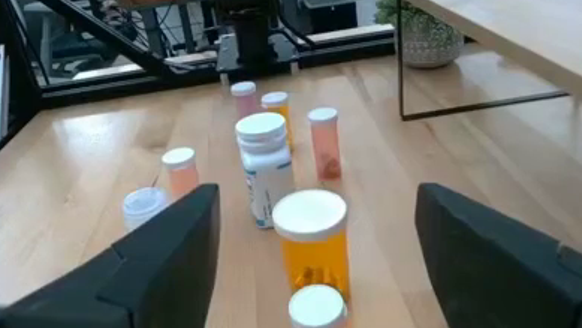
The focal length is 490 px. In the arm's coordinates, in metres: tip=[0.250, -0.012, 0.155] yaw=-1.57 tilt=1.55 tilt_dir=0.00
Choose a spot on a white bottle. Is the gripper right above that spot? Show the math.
White bottle: at (261, 128)
Spot straight below the gripper: below the picture
Offset right in the picture ≈ -0.034 m
Offset up in the picture ≈ 0.249 m
Picture right, in the arm's axes = (cos(yaw), sin(yaw)) = (cos(-1.57), sin(-1.57)) = (0.001, -1.000)
Picture up, in the arm's axes = (-sin(yaw), cos(yaw)) = (1.000, 0.001)
Move = offset right * picture right + offset up * picture up = -0.034 * (0.001, -1.000) + 0.249 * (1.000, 0.001) = (0.249, 0.034) m
New position = tip + move = (0.250, -0.012) + (0.249, 0.034) = (0.499, 0.022) m
Distance to move = sqrt(0.249^2 + 0.034^2) = 0.251 m
Lined up (within 0.02 m)? 0.251 >= 0.02, so no
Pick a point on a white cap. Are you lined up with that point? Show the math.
White cap: at (307, 210)
Spot straight below the gripper: below the picture
Offset right in the picture ≈ -0.007 m
Offset up in the picture ≈ 0.160 m
Picture right, in the arm's axes = (cos(yaw), sin(yaw)) = (cos(-1.57), sin(-1.57)) = (0.001, -1.000)
Picture up, in the arm's axes = (-sin(yaw), cos(yaw)) = (1.000, 0.001)
Move = offset right * picture right + offset up * picture up = -0.007 * (0.001, -1.000) + 0.160 * (1.000, 0.001) = (0.160, 0.007) m
New position = tip + move = (0.250, -0.012) + (0.160, 0.007) = (0.410, -0.005) m
Distance to move = sqrt(0.160^2 + 0.007^2) = 0.160 m
Lined up (within 0.02 m)? 0.160 >= 0.02, so no
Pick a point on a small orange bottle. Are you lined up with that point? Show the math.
Small orange bottle: at (317, 306)
Spot straight below the gripper: below the picture
Offset right in the picture ≈ -0.007 m
Offset up in the picture ≈ 0.086 m
Picture right, in the arm's axes = (cos(yaw), sin(yaw)) = (cos(-1.57), sin(-1.57)) = (0.001, -1.000)
Picture up, in the arm's axes = (-sin(yaw), cos(yaw)) = (1.000, 0.001)
Move = offset right * picture right + offset up * picture up = -0.007 * (0.001, -1.000) + 0.086 * (1.000, 0.001) = (0.086, 0.007) m
New position = tip + move = (0.250, -0.012) + (0.086, 0.007) = (0.336, -0.005) m
Distance to move = sqrt(0.086^2 + 0.007^2) = 0.086 m
Lined up (within 0.02 m)? 0.086 >= 0.02, so no
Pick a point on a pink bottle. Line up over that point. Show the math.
Pink bottle: at (320, 117)
Spot straight below the gripper: below the picture
Offset right in the picture ≈ 0.014 m
Offset up in the picture ≈ 0.306 m
Picture right, in the arm's axes = (cos(yaw), sin(yaw)) = (cos(-1.57), sin(-1.57)) = (0.001, -1.000)
Picture up, in the arm's axes = (-sin(yaw), cos(yaw)) = (1.000, 0.001)
Move = offset right * picture right + offset up * picture up = 0.014 * (0.001, -1.000) + 0.306 * (1.000, 0.001) = (0.306, -0.014) m
New position = tip + move = (0.250, -0.012) + (0.306, -0.014) = (0.556, -0.026) m
Distance to move = sqrt(0.306^2 + (-0.014)^2) = 0.306 m
Lined up before moving (within 0.02 m)? 0.306 >= 0.02, so no
